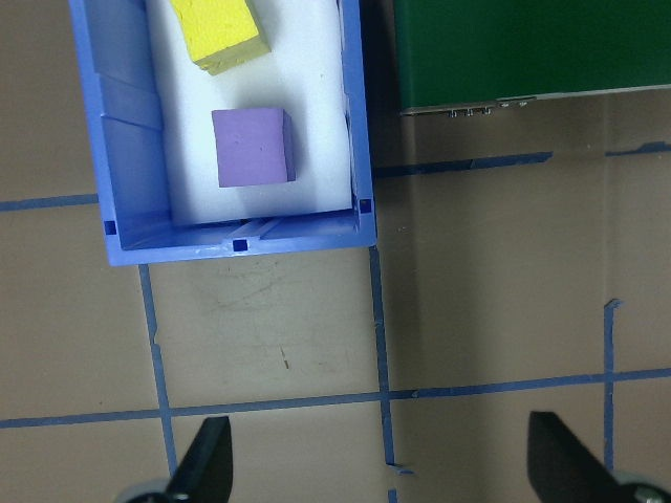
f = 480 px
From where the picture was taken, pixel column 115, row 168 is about 14.3 in away.
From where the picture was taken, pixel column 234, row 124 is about 15.5 in away.
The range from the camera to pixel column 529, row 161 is 18.4 in.
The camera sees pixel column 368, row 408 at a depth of 20.3 in.
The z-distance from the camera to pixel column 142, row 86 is 16.3 in.
